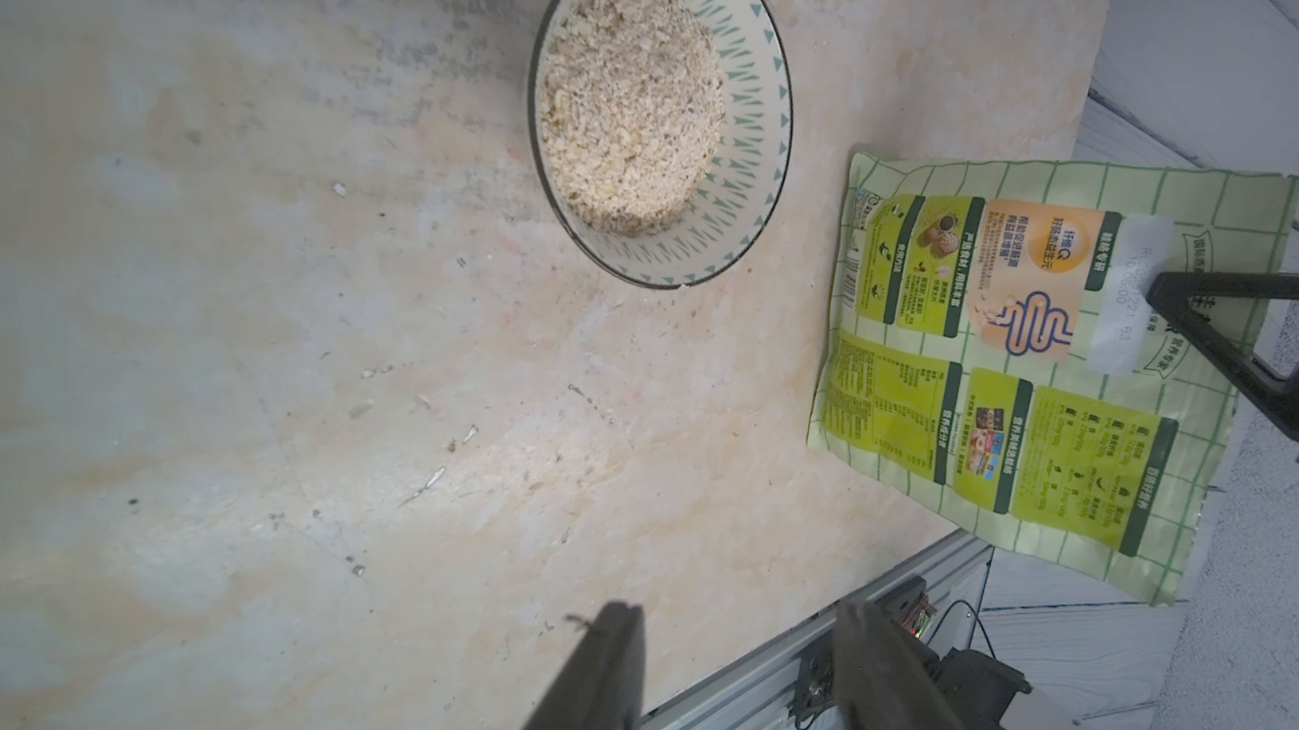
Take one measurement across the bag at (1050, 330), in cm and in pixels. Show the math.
True size ≈ 19.5 cm
Endpoints: (1017, 550), (1077, 162)
Apparent size = √((1077 - 1017)² + (550 - 162)²) = 393 px
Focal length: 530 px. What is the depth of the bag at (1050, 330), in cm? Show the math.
Distance = focal length × true size / apparent size = 530 × 19.5 / 393 = 26.3 cm
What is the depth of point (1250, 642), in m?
0.544
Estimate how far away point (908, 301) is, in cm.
32.0
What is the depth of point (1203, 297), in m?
0.234
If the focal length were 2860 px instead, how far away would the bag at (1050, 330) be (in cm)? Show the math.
Distance = focal length × true size / apparent size = 2860 × 19.5 / 393 = 141.9 cm
